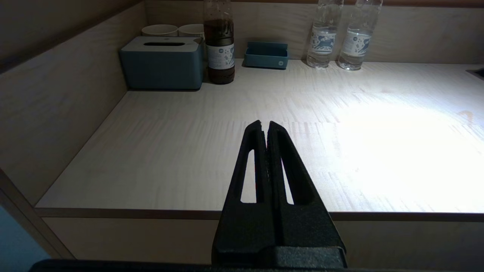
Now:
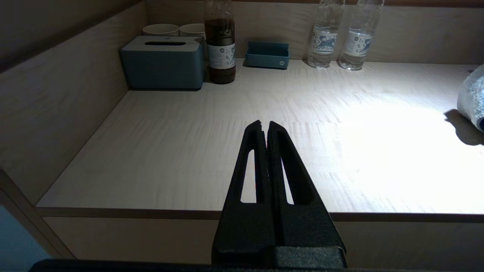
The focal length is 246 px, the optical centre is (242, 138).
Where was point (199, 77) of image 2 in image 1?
[198, 78]
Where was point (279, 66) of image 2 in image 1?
[278, 66]
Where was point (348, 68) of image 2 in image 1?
[347, 68]
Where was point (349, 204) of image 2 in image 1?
[348, 204]
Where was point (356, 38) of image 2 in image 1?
[355, 38]
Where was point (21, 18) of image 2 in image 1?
[20, 19]
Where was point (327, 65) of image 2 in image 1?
[326, 65]
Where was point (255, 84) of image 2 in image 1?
[254, 85]
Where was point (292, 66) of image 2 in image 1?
[290, 66]
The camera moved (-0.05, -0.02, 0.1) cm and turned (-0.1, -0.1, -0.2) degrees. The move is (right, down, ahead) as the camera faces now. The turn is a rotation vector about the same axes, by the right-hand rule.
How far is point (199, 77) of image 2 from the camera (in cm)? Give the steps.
Match in image 1: (198, 78)
Lens distortion: small
Corrected for the turn = (198, 78) rotated by (0.1, 0.1, 0.2) degrees = (199, 77)
Disparity in x = 199 - 199 = 0 px, too small to triangulate
Depth ~ 54.5 cm
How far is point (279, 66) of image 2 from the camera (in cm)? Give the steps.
Match in image 1: (278, 66)
Lens distortion: small
Corrected for the turn = (278, 66) rotated by (0.1, 0.1, 0.2) degrees = (279, 66)
Disparity in x = 279 - 279 = 0 px, too small to triangulate
Depth ~ 66.1 cm
